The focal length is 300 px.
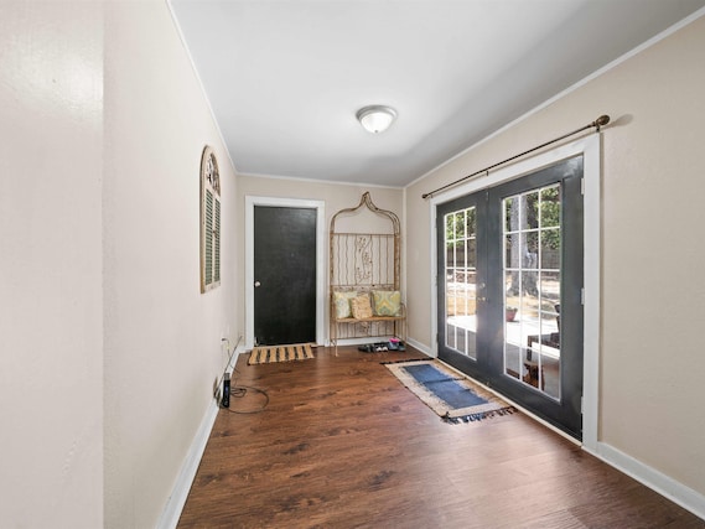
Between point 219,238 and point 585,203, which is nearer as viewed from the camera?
point 585,203

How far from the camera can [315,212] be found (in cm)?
413

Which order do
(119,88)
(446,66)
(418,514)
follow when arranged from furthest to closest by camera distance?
(446,66) → (418,514) → (119,88)

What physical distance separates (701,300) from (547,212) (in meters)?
0.98

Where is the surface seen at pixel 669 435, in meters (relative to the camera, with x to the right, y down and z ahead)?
(1.59, 0.86, 1.51)

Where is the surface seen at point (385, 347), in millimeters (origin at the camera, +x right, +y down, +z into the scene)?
(440, 1112, 3965)

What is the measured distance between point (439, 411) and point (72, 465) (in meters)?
2.29

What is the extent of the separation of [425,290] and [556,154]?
82.9 inches

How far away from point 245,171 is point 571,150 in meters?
3.37

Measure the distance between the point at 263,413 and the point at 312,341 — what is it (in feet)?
6.31

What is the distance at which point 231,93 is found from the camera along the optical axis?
2.02 m

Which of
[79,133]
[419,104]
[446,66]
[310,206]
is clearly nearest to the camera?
[79,133]

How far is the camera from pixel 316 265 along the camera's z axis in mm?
4127

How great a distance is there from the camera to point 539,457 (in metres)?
1.80

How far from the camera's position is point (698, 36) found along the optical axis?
4.62 ft

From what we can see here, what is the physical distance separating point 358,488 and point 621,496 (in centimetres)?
133

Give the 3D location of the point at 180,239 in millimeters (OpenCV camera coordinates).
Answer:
(-885, -127, 1499)

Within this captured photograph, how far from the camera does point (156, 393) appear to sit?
1179 millimetres

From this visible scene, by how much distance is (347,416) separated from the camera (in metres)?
2.22

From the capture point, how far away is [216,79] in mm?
1878

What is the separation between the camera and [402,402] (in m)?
2.47

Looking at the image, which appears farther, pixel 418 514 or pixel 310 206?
pixel 310 206

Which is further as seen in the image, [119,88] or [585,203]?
[585,203]
